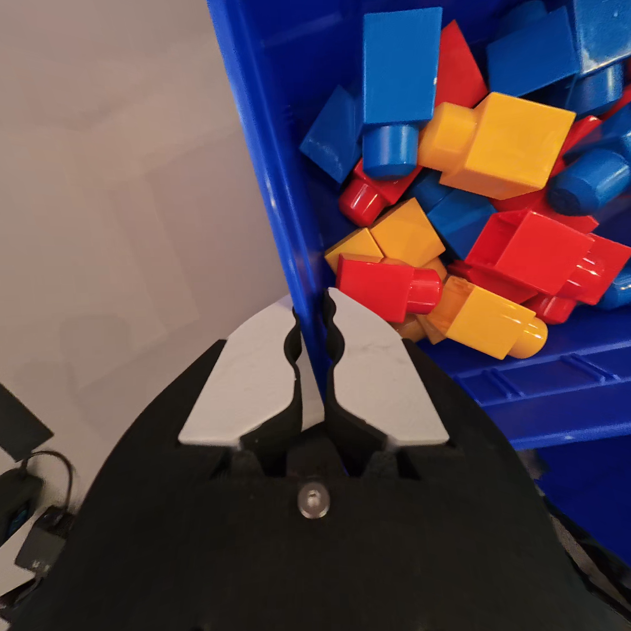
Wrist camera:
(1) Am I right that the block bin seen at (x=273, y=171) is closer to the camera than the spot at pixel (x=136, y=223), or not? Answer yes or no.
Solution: Yes.
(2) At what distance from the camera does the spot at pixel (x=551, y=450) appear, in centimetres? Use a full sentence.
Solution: The depth at the spot at pixel (x=551, y=450) is 24.5 cm.
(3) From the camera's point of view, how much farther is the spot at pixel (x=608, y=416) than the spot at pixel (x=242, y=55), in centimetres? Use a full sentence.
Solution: From the camera, the spot at pixel (x=608, y=416) is more distant than the spot at pixel (x=242, y=55) by 3.4 cm.
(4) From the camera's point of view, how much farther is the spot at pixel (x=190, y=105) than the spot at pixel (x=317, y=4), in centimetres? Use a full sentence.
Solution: The difference in camera distance, the spot at pixel (x=190, y=105) minus the spot at pixel (x=317, y=4), is 6.7 cm.
